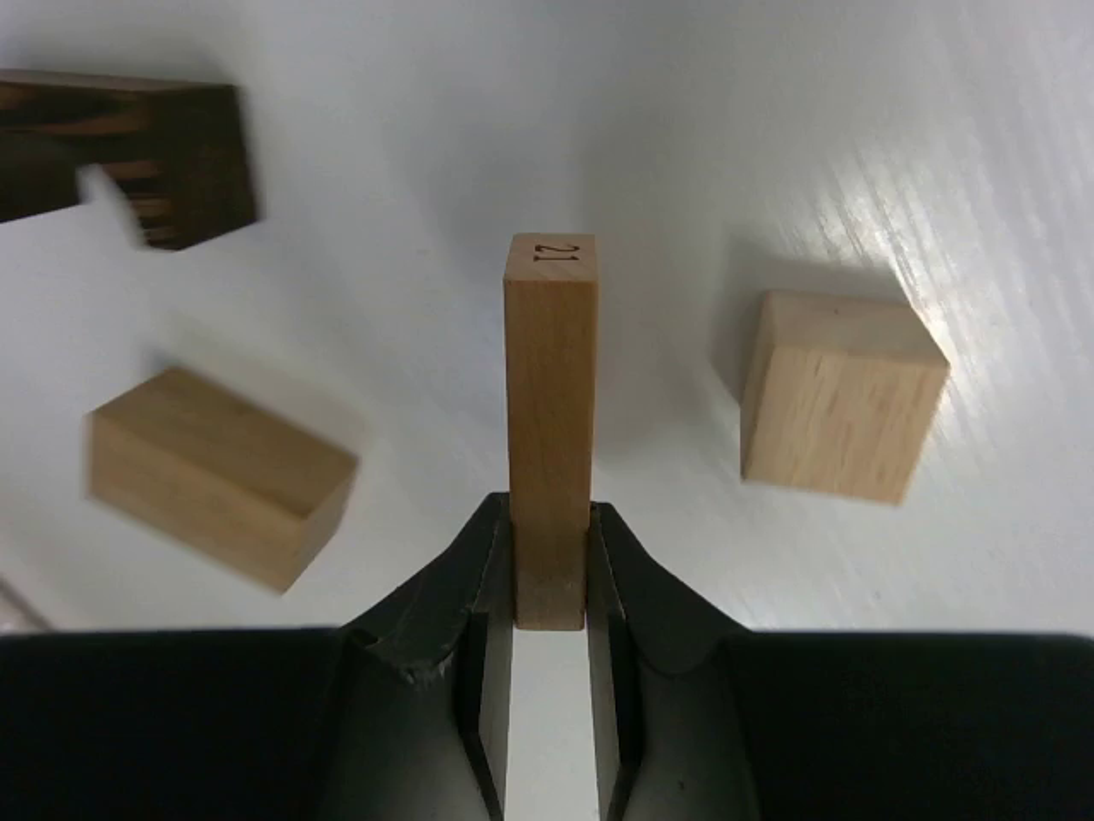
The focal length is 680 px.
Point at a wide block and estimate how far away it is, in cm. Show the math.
Pixel: (192, 460)
Endpoints: (95, 411), (333, 531)
Apparent span = sqrt((333 - 95)**2 + (531 - 411)**2) = 267 px
Real span ~ 6.5 cm
Depth = focal length * real span / apparent span = 680 * 6.5 / 267 = 16.6 cm
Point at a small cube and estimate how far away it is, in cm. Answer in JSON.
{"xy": [848, 372], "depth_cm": 11.2}
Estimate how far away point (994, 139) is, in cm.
11.7
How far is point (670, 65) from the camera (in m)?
0.124
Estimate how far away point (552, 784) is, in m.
0.236
